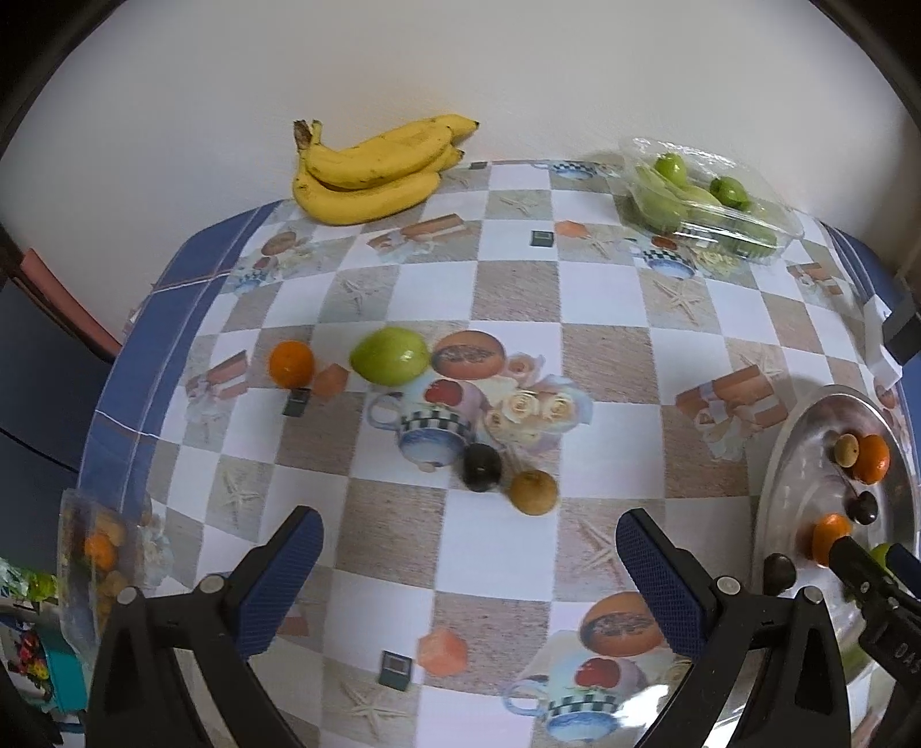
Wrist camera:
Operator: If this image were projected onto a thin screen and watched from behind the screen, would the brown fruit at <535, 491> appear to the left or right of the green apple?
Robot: left
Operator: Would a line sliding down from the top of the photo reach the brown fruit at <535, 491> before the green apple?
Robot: no
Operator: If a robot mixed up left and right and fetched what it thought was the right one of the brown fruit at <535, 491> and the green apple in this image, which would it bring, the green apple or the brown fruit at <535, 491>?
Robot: the green apple
